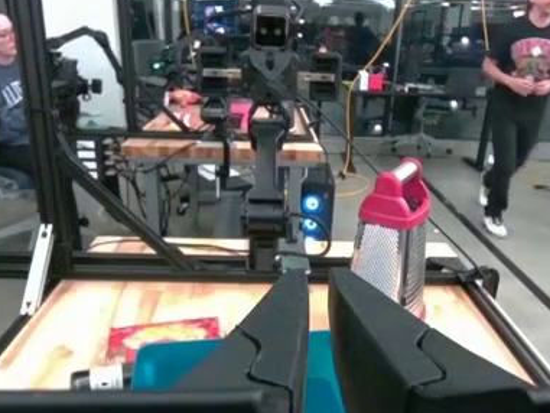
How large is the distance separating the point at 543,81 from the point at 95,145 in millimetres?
2588

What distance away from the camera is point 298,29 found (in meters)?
0.652

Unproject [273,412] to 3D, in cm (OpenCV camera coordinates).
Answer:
(0.0, 1.9, 4.4)

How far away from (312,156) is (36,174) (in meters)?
1.103

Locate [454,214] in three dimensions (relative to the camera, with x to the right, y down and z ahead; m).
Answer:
(1.296, 0.058, 3.384)

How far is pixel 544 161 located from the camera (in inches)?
189.18

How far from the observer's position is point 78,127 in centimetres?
190.5

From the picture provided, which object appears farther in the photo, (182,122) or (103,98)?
(103,98)

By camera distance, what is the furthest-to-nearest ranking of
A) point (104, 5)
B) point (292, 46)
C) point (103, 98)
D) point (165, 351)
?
point (104, 5) > point (103, 98) > point (292, 46) > point (165, 351)

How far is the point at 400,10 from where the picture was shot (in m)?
4.358

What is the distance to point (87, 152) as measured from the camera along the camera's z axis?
73.26 inches

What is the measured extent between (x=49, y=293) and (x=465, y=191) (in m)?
3.725

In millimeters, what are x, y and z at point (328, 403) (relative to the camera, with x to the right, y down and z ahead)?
(65, 242, 570)

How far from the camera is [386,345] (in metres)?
0.069

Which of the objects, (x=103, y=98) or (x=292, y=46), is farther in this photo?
(x=103, y=98)

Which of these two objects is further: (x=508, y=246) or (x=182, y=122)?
(x=508, y=246)

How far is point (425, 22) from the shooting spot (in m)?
4.552

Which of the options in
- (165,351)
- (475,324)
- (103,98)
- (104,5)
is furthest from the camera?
(104,5)

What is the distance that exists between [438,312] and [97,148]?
150.1 centimetres

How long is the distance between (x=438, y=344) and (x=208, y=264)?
2.629ft

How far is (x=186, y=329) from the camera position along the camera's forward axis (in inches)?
27.42

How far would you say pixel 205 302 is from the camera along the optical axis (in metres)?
0.777

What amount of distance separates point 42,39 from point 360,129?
402.4 cm
